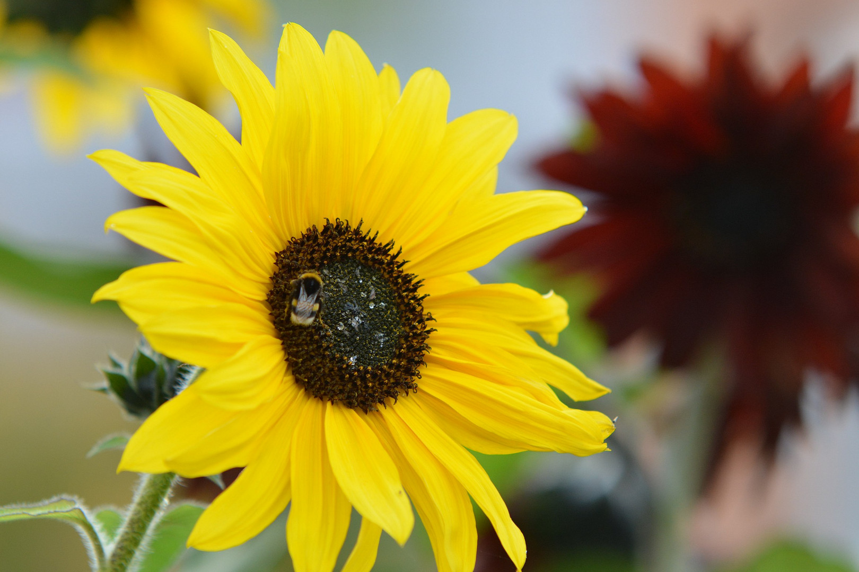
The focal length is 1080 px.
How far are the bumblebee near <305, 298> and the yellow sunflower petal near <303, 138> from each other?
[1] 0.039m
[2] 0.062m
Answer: 1
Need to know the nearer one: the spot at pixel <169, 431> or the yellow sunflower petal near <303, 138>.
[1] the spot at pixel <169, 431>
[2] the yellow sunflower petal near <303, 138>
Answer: 1
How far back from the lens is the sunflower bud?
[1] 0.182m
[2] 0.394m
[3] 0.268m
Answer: 3
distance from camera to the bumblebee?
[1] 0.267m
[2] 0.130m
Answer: 1
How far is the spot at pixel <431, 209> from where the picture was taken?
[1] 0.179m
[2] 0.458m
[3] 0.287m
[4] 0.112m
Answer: 3
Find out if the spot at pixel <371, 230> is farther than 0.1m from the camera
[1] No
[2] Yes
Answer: 2
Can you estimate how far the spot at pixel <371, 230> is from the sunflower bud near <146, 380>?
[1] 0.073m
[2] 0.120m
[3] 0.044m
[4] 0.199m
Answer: 1
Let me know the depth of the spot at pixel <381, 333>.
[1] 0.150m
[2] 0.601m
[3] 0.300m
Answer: 3
